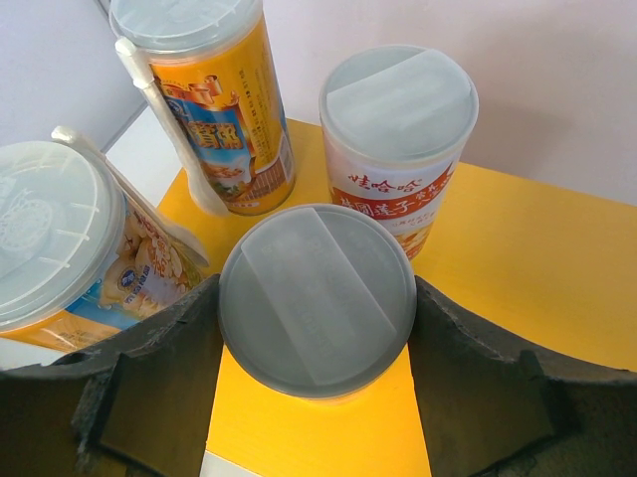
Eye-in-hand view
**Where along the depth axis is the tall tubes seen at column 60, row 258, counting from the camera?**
Seen from the camera, the tall tubes seen at column 60, row 258 lies at a depth of 4.5 inches.

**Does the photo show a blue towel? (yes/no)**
no

